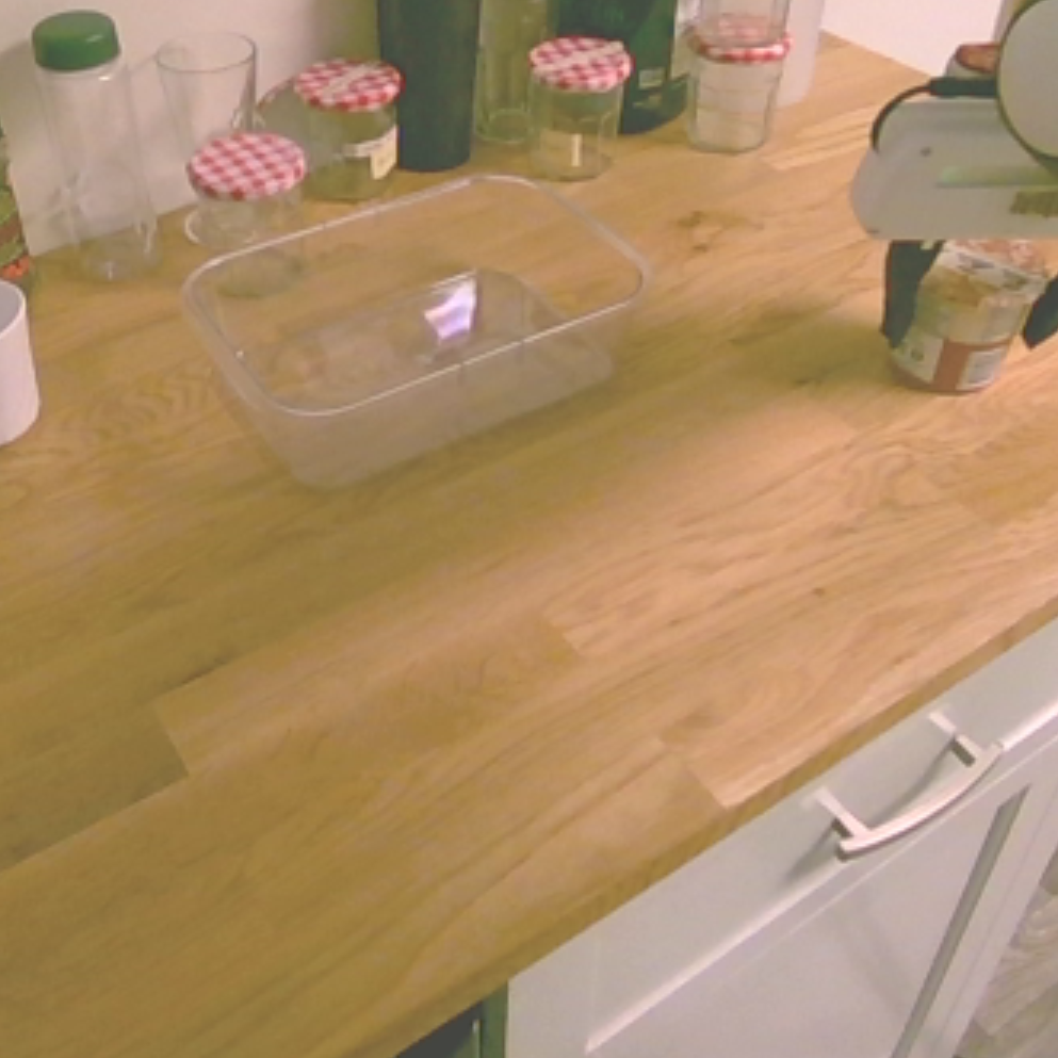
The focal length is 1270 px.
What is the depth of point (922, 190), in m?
0.667
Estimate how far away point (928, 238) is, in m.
0.701
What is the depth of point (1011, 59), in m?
0.515
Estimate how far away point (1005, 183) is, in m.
0.664
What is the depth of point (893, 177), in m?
0.661
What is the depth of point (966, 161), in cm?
65.6
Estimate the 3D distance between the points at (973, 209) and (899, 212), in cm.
3.9
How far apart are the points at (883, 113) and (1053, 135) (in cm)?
15.3
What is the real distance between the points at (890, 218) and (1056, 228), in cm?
9.2
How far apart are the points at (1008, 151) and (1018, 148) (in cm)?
0.5
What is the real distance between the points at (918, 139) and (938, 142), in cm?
1.0
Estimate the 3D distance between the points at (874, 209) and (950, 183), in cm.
3.9
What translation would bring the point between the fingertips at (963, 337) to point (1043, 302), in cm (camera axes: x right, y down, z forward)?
4.1, -2.1, -1.5
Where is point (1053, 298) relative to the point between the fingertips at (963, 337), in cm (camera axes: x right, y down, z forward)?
4.1, -2.3, -2.5
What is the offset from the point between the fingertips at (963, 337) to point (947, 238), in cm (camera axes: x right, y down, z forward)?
-4.5, -5.4, -7.5
